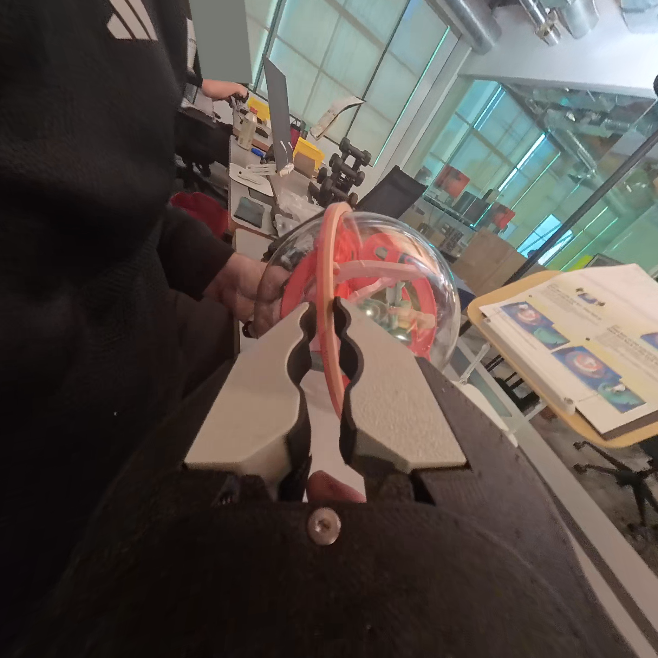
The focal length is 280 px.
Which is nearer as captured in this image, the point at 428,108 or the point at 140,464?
the point at 140,464

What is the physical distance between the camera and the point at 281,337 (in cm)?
10.4

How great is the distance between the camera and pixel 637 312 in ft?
1.714

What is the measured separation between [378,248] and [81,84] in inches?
6.26

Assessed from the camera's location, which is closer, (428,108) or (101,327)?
(101,327)

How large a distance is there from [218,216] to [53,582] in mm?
1919

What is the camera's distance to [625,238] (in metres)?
3.867

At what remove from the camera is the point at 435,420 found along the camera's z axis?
0.074 meters

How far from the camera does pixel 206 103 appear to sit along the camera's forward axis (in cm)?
197.9

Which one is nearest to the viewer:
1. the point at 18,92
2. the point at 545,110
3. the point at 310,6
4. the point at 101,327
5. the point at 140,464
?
the point at 140,464

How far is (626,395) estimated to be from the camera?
0.445 metres

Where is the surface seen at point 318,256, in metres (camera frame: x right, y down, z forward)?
(-0.006, -0.037, 0.144)

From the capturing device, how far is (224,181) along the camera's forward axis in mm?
2422

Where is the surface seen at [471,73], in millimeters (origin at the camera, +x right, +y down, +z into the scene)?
(2052, -3697, 4119)

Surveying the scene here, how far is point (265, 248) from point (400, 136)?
5.464m

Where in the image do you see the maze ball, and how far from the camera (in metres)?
(358,292), 0.165 metres

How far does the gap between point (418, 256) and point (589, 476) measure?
116.09 inches

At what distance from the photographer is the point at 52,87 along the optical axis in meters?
0.115
